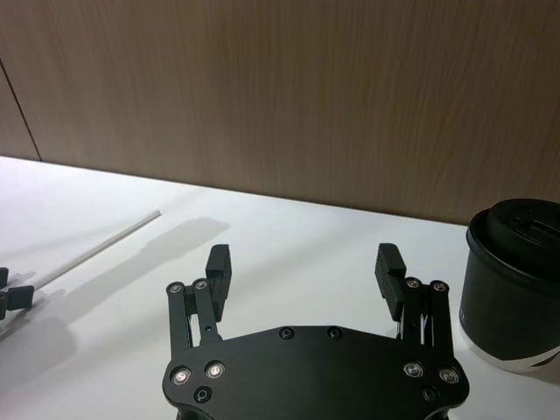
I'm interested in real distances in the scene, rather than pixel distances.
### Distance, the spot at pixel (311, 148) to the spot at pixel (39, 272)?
32.3 centimeters

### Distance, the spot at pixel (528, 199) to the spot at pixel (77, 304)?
37.8 centimeters

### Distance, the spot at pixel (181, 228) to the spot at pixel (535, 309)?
34.7 centimeters

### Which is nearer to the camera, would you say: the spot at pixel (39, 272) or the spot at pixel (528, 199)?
The spot at pixel (528, 199)

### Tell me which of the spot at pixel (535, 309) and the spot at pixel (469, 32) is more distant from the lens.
The spot at pixel (469, 32)

